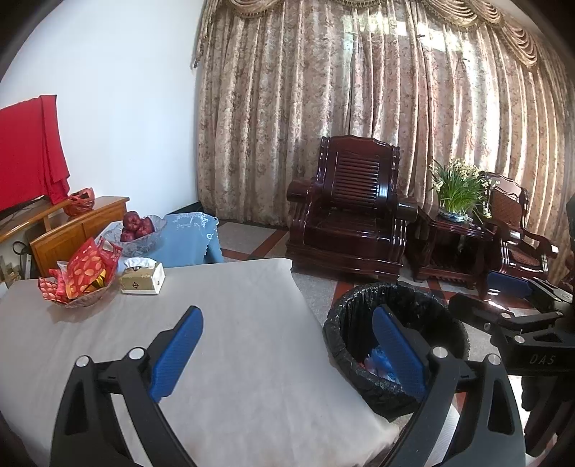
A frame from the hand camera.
**Question:** Quick one: the surface at (210, 99) nearer the lens than the surface at (136, 259)?
A: Yes
B: No
**Answer:** B

**Question:** Compute the norm of the vector from the surface at (254, 92) to the surface at (181, 191).
A: 6.8 m
B: 4.0 m
C: 2.3 m
D: 1.4 m
**Answer:** D

**Question:** From the viewpoint of this shot, is the surface at (254, 92) under 0.9 m away?
A: Yes
B: No
**Answer:** B

**Question:** Tell me how far into the scene the surface at (320, 67) sits, measured from the camera.
A: 1.6 m
B: 3.3 m
**Answer:** A

